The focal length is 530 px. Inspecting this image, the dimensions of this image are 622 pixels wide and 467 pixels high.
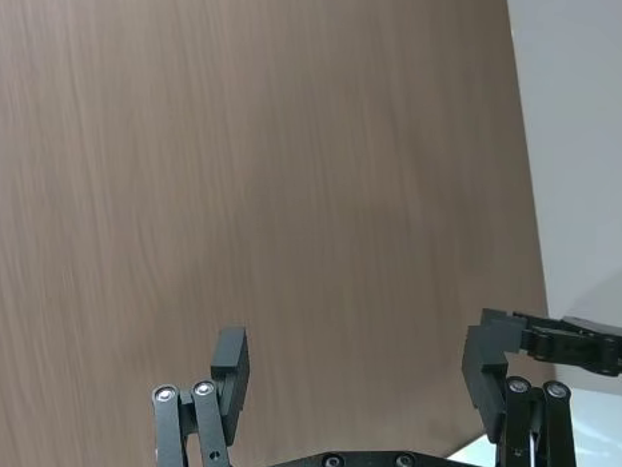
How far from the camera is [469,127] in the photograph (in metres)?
0.785

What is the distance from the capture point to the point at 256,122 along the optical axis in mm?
562

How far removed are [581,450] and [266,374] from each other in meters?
0.447

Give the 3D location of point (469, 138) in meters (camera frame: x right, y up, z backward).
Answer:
(0.240, 0.144, -0.783)

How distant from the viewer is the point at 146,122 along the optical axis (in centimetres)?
49.2

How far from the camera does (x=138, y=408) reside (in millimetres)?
472

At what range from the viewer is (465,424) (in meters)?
0.744

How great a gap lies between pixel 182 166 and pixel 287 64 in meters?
0.177

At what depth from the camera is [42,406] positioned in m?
0.427

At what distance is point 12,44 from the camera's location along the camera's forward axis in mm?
432

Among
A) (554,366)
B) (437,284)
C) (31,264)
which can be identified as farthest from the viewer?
(554,366)

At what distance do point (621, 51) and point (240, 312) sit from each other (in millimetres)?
665

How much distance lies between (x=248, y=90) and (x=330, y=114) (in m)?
0.110

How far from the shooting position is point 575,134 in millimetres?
814

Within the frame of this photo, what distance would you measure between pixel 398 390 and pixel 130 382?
0.343 m

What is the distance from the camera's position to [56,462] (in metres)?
0.432

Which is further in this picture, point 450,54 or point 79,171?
point 450,54

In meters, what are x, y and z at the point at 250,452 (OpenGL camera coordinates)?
(-0.061, -0.224, -0.537)

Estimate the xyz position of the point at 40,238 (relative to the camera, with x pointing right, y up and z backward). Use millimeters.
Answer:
(-218, -4, -435)

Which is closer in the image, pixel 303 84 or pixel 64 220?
pixel 64 220

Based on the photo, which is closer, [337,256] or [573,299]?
[337,256]

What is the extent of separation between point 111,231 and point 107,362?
0.113 meters

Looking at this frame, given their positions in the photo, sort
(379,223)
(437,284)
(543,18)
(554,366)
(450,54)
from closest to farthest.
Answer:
(379,223) → (437,284) → (450,54) → (543,18) → (554,366)
